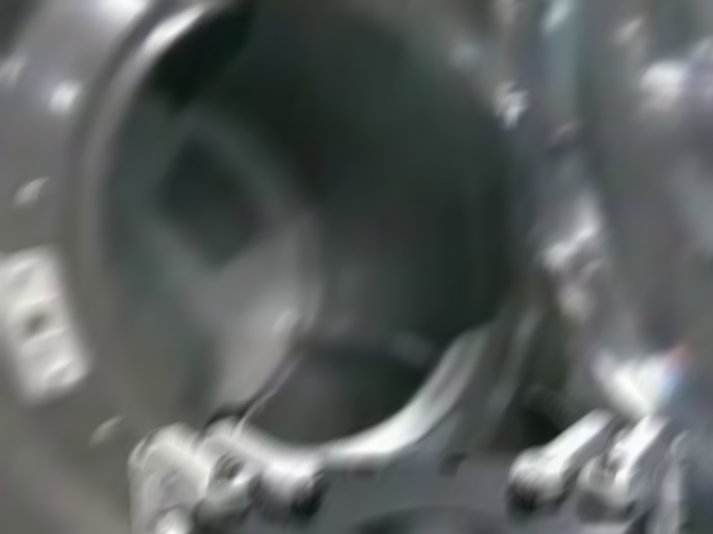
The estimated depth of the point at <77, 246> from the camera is 15 in.
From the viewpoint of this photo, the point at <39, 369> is 14 in away.
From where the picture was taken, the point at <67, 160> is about 14 in away.
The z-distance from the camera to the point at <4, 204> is 13 in.
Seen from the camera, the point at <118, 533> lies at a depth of 14 in.
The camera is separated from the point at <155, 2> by 15 in.
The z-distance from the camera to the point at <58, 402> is 14 in.
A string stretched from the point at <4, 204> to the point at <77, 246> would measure 2 in.
